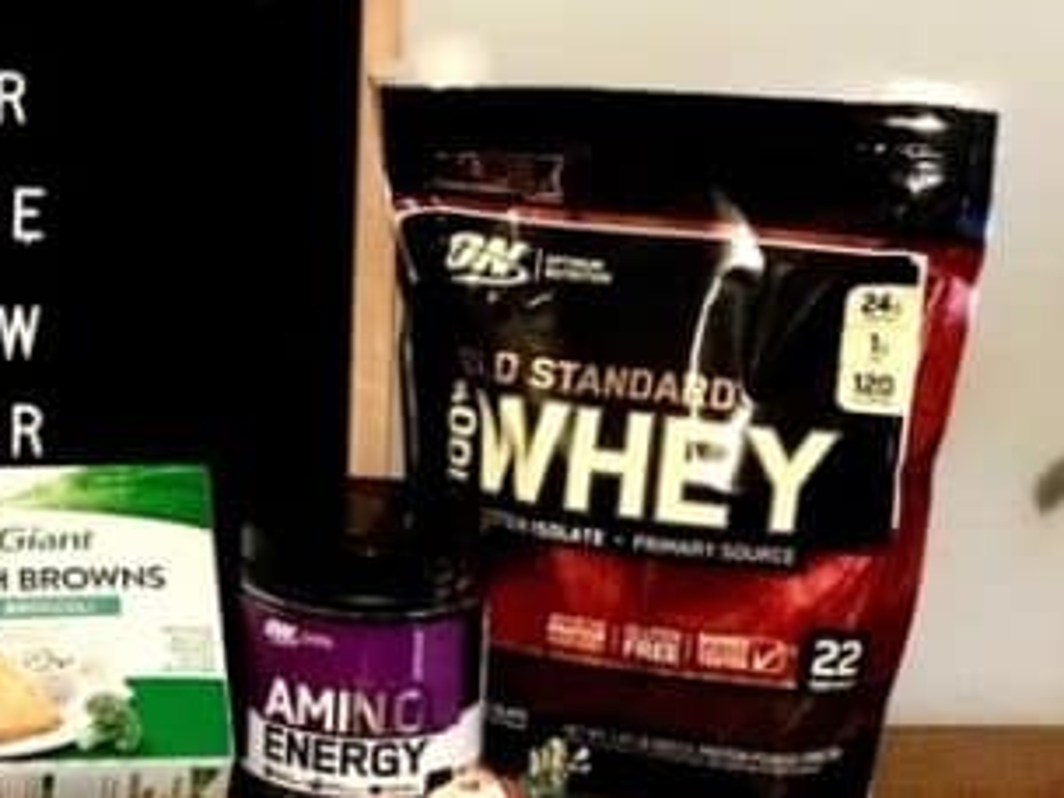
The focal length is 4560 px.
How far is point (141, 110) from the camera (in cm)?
183.6
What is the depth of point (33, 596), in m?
1.796
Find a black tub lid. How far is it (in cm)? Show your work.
Location: (365, 554)
Edges: (243, 558), (467, 551)
Size in pixels = sqrt((467 - 243)^2 + (558 - 551)^2) = 224 px
Physical size ≈ 8.7 cm
Depth = focal length * physical size / size in pixels = 4560 * 8.7 / 224 = 177.1 cm
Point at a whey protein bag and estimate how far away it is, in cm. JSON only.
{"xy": [691, 411], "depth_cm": 177.6}
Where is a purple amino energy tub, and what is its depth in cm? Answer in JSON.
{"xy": [358, 659], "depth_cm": 175.1}
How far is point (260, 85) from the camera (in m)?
1.836
